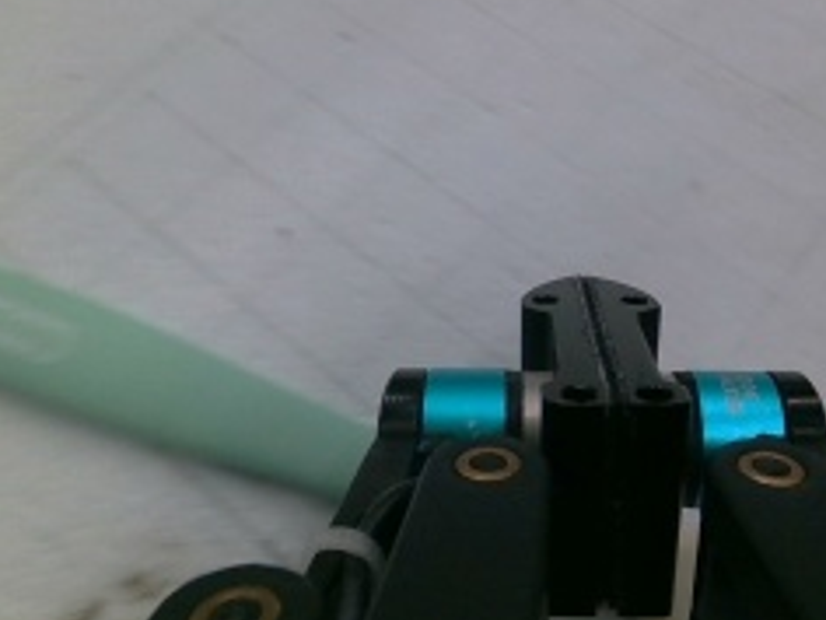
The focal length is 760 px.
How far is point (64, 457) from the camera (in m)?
0.12
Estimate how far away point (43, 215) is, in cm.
13.8
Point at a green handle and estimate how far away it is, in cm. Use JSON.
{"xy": [22, 334], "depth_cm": 12.7}
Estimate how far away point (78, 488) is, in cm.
11.7
